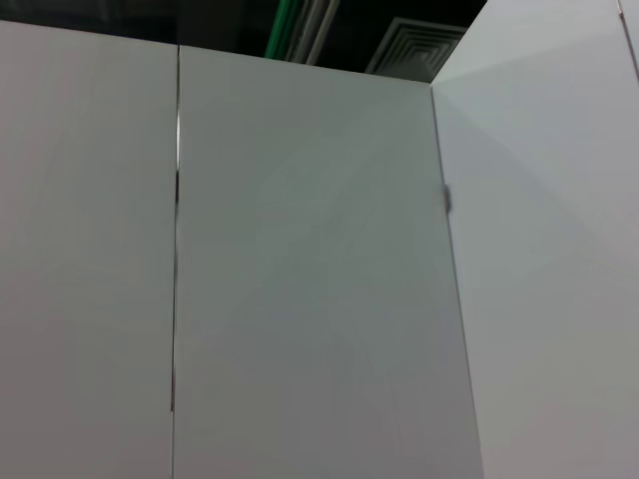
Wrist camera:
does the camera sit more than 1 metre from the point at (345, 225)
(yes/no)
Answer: no
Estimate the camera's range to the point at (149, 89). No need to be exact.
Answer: roughly 0.84 metres
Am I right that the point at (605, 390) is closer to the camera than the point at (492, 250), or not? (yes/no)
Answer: yes
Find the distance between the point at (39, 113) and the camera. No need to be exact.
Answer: roughly 0.78 metres
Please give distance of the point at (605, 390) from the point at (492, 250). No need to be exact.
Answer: roughly 0.25 metres
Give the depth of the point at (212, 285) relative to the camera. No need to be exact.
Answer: roughly 0.77 metres
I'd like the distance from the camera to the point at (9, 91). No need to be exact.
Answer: roughly 0.78 metres
